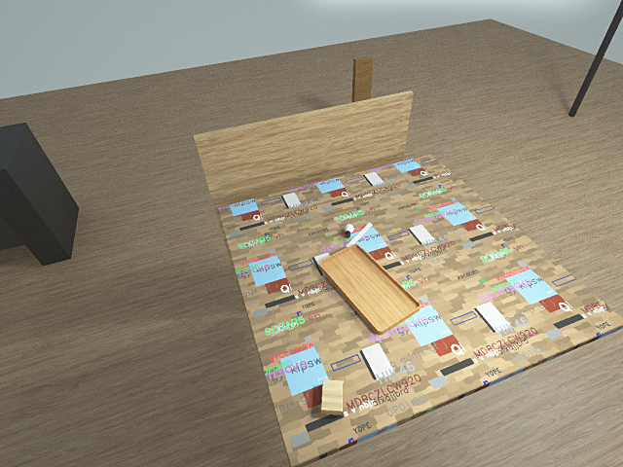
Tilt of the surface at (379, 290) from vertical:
90°
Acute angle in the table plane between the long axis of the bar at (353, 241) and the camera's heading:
41°
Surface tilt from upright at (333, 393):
90°
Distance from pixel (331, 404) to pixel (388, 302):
30.6 centimetres
